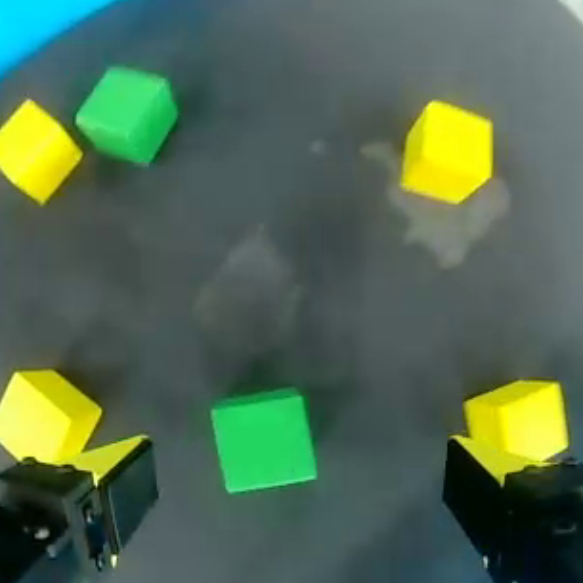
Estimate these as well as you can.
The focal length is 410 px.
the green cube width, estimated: 3.0 cm.
